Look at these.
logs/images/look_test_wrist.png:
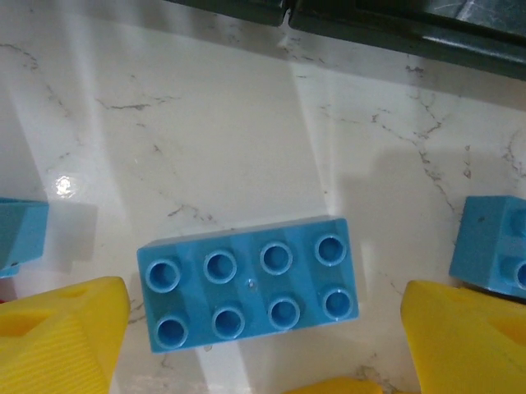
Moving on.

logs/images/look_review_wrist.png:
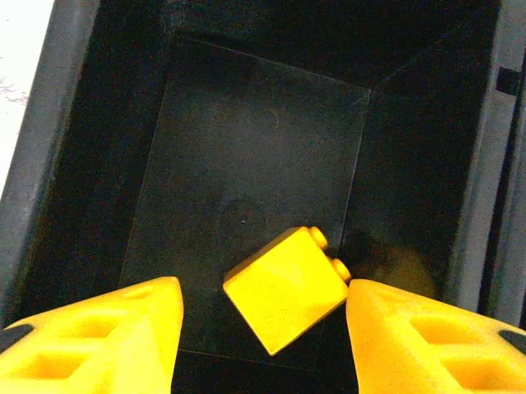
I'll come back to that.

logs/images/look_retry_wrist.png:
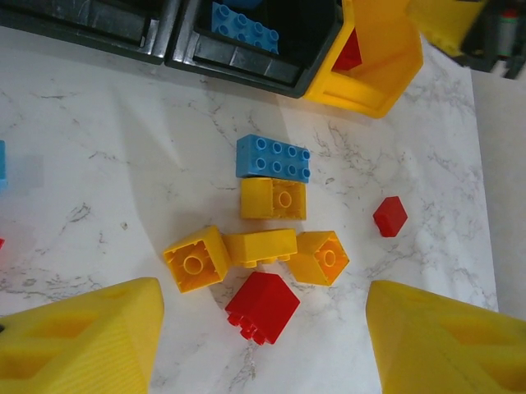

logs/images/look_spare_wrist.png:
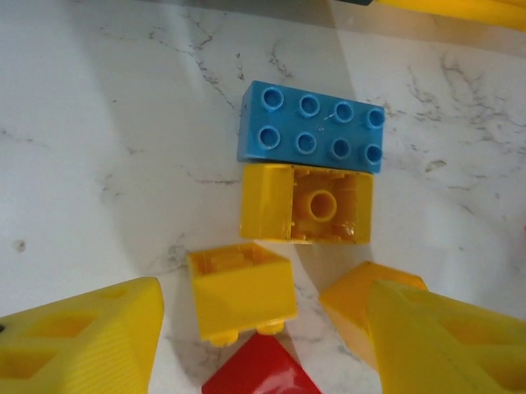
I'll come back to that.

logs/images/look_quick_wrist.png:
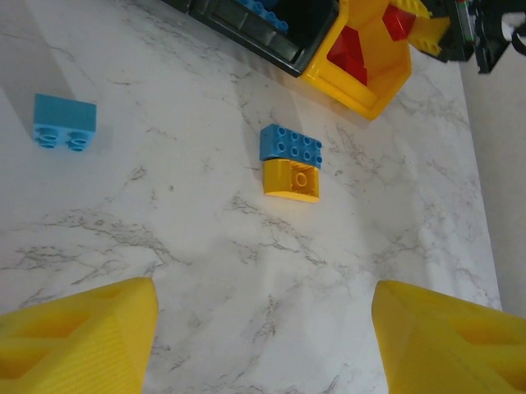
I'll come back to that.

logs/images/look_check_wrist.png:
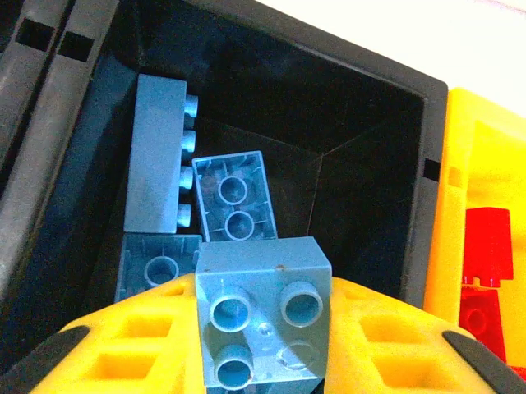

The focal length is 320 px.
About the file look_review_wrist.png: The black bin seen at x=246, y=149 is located 3.1 in from the end effector's fingertips.
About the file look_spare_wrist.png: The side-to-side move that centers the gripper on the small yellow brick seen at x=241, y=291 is 0.3 in left.
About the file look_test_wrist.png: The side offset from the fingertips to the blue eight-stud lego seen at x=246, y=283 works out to 0.2 in left.
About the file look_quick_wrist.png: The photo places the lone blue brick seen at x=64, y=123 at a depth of 7.3 in.
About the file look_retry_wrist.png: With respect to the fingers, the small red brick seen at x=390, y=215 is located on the right.
